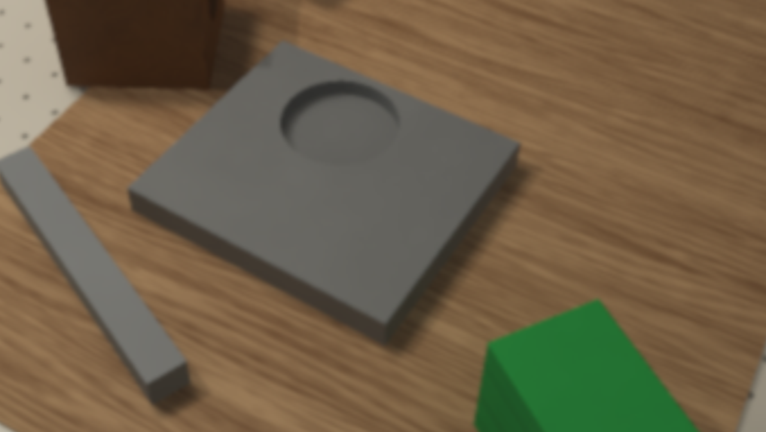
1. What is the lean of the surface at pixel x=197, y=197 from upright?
90°
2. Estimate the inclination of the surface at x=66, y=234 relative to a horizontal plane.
0°
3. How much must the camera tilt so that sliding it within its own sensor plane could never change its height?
40°
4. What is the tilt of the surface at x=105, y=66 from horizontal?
90°
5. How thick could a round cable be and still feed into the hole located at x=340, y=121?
0.052 metres
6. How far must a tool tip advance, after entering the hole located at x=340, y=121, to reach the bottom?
0.008 metres
